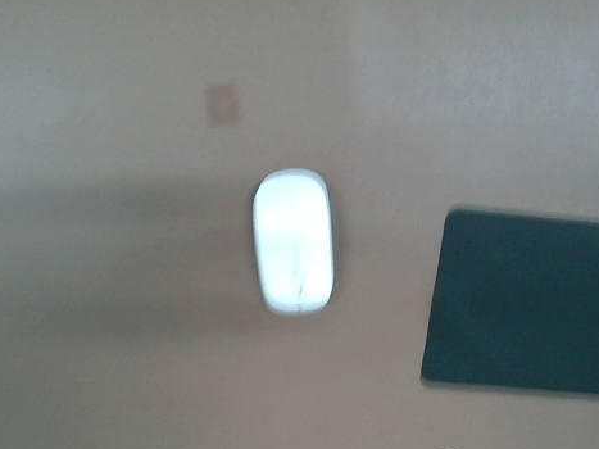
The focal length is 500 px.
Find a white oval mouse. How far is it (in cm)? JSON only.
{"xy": [290, 205], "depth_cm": 39.4}
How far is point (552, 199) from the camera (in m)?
0.410
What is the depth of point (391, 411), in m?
0.459
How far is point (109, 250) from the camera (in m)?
0.412
